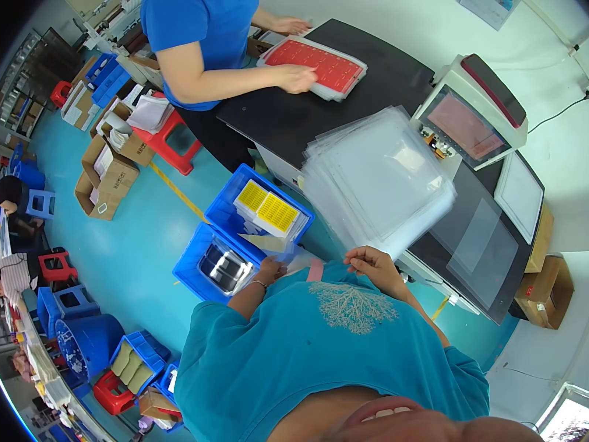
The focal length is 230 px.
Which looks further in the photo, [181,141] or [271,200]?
[181,141]

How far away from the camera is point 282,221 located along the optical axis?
1202 millimetres

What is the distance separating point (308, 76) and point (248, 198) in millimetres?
883

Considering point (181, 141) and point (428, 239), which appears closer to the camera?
point (428, 239)

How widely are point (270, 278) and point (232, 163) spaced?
74.8 centimetres

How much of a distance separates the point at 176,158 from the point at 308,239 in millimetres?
1033

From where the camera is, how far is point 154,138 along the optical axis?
1.050 metres

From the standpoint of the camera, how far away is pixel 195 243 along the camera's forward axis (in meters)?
1.184

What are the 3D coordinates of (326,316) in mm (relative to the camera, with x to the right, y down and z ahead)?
(42, 128, 282)

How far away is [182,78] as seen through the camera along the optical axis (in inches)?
14.90

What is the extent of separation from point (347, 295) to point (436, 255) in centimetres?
42.5

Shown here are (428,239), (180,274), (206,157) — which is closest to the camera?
(428,239)

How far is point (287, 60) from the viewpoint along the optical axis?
596 mm

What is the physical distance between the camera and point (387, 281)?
1.256 ft

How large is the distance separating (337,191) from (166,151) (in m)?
1.194

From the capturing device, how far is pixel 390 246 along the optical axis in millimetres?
514

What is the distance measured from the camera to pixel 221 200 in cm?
122.1

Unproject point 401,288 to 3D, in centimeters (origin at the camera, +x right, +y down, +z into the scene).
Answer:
(19.8, 12.6, 37.5)

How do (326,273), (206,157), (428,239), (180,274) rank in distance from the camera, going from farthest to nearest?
(206,157), (180,274), (428,239), (326,273)

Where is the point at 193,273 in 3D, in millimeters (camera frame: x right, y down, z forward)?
(-614, 314, 1248)

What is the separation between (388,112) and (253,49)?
1.531 metres

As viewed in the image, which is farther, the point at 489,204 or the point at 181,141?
the point at 181,141

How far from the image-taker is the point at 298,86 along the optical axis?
1.707 ft
